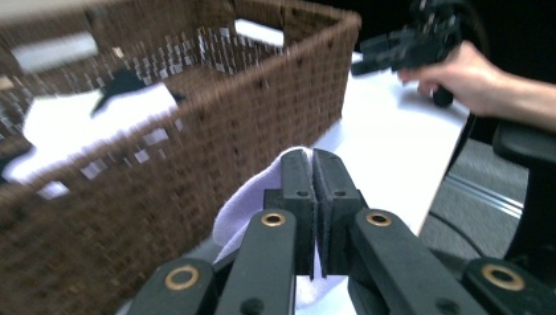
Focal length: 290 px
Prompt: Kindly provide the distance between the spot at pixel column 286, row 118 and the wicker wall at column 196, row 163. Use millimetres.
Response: around 98 millimetres

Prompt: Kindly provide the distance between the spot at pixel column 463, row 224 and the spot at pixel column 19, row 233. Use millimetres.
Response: around 1252 millimetres

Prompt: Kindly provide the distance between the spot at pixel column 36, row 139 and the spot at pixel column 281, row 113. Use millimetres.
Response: around 242 millimetres

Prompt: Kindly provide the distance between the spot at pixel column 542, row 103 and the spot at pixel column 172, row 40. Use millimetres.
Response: around 461 millimetres

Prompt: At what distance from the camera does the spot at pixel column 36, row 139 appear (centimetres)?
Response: around 27.7 centimetres

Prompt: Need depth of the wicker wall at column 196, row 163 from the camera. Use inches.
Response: around 7.0 inches

